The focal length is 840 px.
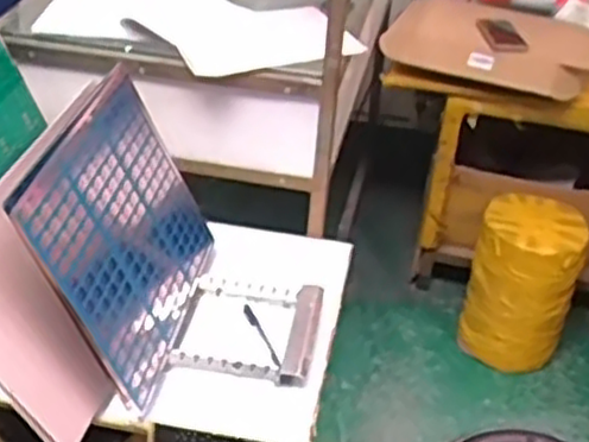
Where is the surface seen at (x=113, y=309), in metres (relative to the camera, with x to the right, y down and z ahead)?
(-0.226, 0.110, 1.043)

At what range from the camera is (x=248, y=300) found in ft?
4.108

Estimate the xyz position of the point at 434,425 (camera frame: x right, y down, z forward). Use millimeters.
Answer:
(285, 418, 1713)

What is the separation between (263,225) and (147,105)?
0.283 metres

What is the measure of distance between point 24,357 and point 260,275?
0.413 m

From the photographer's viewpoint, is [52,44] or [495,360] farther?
[495,360]

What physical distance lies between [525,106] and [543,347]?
529 mm

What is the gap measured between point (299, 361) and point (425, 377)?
0.744 metres

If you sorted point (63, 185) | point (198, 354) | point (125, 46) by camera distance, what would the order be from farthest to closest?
point (125, 46) > point (198, 354) > point (63, 185)

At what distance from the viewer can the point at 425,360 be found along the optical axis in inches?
72.87

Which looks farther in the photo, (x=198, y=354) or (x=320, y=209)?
(x=320, y=209)

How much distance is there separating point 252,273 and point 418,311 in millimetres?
758

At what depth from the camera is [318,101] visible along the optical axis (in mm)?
1270

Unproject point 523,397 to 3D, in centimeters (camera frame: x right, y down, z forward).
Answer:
(48.6, 37.5, 178.9)

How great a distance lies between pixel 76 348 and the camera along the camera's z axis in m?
1.037

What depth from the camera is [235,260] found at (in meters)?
1.319

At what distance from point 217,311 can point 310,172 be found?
0.280 metres

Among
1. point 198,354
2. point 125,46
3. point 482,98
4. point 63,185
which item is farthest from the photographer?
point 482,98

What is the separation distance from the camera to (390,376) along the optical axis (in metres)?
1.822

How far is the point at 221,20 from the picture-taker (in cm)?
136.1

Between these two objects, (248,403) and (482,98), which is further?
(482,98)

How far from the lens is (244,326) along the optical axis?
1.204 metres

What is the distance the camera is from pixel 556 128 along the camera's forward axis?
69.27 inches
